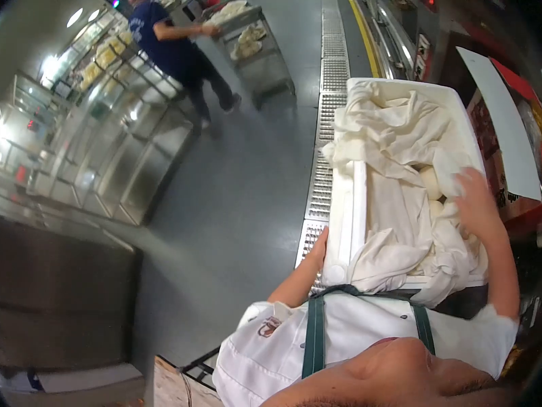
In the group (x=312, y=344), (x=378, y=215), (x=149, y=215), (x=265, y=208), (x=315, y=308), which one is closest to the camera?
(x=312, y=344)

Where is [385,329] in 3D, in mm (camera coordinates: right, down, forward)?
(160, 169, 216)

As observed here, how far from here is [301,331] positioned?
23.9 centimetres

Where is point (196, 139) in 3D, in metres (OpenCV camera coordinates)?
(-0.659, -0.583, 1.730)

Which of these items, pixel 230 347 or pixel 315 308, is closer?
pixel 230 347

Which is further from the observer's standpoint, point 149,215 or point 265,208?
point 149,215

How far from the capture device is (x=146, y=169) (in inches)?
67.83

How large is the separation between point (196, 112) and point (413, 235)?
6.292 ft

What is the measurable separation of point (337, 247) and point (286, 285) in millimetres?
182

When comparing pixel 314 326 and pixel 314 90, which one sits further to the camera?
pixel 314 90

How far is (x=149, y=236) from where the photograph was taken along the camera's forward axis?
160.5cm

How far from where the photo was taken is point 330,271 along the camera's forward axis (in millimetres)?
530

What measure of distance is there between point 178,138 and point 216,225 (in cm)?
95.3

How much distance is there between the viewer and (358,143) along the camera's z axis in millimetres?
398

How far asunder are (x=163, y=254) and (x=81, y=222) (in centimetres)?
124.3

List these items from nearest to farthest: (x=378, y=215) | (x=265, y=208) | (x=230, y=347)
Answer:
(x=230, y=347) < (x=378, y=215) < (x=265, y=208)

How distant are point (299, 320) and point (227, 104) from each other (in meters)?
1.850

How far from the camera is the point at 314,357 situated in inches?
7.11

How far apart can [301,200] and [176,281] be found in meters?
1.255

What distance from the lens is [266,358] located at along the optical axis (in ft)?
0.657

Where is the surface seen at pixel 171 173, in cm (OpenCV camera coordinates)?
(-88.0, -27.4, 168.3)

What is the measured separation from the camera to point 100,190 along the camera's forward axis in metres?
1.545

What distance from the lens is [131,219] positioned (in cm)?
160.5
